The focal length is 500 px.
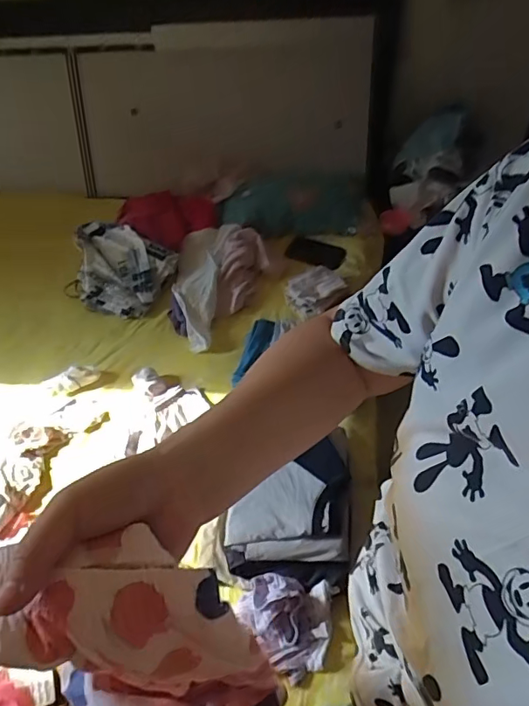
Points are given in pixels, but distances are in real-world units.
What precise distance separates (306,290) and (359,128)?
594mm

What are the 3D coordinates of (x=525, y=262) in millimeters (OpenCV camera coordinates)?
(128, -44, 243)

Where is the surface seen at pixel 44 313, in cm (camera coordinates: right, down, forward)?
(-60.0, -10.8, 135.6)

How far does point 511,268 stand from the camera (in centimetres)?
24.8

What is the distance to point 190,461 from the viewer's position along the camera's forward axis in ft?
0.965

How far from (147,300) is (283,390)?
3.410ft

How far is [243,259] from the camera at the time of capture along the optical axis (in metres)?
1.339

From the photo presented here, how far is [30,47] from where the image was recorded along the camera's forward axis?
148.6cm

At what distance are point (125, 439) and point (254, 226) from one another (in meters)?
0.686

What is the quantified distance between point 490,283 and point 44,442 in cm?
101.5

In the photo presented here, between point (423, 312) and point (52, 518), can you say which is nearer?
point (52, 518)

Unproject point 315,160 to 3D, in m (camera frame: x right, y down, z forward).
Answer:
(0.148, -0.558, 1.442)

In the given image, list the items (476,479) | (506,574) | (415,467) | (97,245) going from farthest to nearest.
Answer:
(97,245) > (415,467) > (476,479) > (506,574)

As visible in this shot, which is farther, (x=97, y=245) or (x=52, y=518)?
(x=97, y=245)

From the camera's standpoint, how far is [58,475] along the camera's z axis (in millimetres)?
1030

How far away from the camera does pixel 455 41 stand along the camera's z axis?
152.7 cm

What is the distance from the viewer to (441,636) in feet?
0.825

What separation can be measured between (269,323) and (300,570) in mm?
567

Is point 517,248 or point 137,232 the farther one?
point 137,232

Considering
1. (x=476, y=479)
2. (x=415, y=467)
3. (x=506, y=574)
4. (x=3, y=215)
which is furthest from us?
(x=3, y=215)

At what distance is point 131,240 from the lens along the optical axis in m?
1.367

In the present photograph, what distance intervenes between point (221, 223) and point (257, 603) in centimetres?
102.2

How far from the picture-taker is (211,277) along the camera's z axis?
4.356 feet
